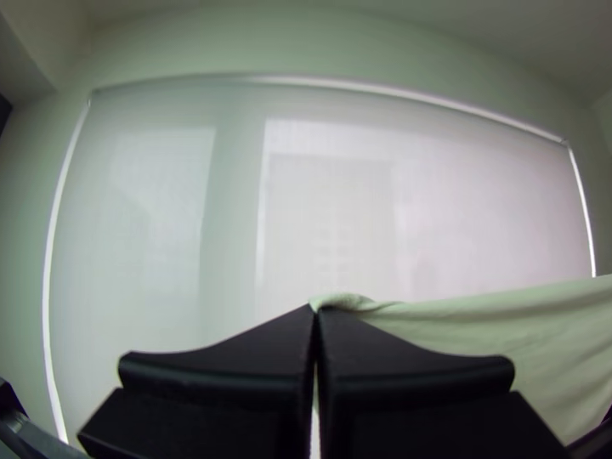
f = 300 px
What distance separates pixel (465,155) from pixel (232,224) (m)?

Around 0.680 metres, point to point.

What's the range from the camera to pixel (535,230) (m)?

Roughly 0.721 metres from the viewpoint.

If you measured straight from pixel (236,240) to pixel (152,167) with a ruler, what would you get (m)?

They're about 0.307 metres apart.

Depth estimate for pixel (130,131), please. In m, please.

Somewhere near 0.704 metres.

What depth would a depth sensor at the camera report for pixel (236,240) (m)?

0.652 metres.

